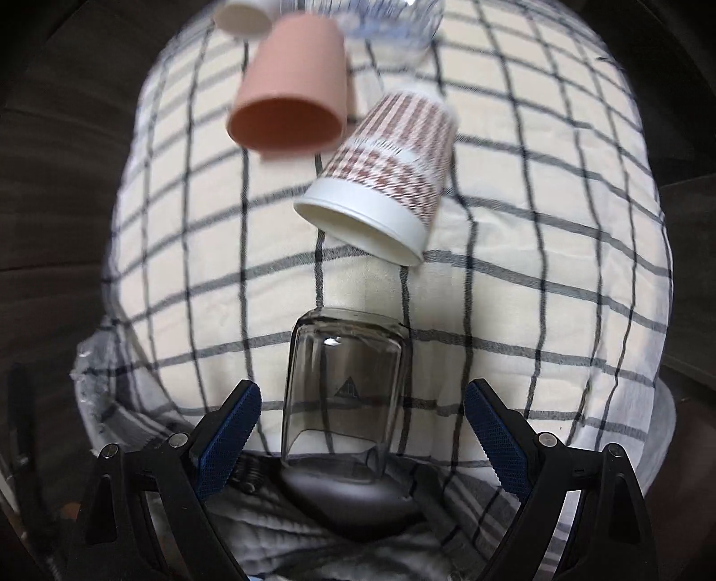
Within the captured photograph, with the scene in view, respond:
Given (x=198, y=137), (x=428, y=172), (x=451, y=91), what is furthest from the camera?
(x=198, y=137)

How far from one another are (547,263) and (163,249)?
31.8 cm

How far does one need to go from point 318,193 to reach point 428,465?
0.210m

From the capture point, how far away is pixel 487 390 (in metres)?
0.097

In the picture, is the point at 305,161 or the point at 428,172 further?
the point at 305,161

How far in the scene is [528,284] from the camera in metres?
0.168

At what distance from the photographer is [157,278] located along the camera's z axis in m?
0.205

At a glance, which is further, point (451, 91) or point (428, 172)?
point (451, 91)

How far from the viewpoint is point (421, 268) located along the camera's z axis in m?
0.177

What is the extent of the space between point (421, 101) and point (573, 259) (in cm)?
15.4

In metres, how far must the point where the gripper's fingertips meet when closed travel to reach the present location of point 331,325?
0.065

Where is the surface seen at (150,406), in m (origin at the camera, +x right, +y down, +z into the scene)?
(-0.208, 0.098, 0.197)

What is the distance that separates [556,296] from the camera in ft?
0.544

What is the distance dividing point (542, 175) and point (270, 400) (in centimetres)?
27.4

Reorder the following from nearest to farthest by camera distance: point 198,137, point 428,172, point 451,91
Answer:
1. point 428,172
2. point 451,91
3. point 198,137

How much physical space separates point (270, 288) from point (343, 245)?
0.201 ft

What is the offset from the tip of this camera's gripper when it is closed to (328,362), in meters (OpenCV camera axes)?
(-0.026, 0.003, 0.062)

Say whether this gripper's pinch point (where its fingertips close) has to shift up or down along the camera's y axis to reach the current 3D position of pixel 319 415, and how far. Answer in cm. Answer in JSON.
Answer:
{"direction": "down", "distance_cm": 4.6}

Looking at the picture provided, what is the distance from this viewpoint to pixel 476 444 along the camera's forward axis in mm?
186

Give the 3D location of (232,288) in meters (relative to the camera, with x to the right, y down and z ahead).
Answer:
(-0.101, -0.014, 0.195)

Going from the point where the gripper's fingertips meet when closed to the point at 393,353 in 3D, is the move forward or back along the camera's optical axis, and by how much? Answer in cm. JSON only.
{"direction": "forward", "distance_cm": 5.4}

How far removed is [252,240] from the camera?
190 mm

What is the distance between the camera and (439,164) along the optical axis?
4.90 inches

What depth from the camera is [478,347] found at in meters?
0.178

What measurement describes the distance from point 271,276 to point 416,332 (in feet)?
0.357

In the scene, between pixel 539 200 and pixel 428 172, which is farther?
pixel 539 200

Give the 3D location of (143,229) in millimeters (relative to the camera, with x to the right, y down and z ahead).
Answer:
(-219, -77, 202)
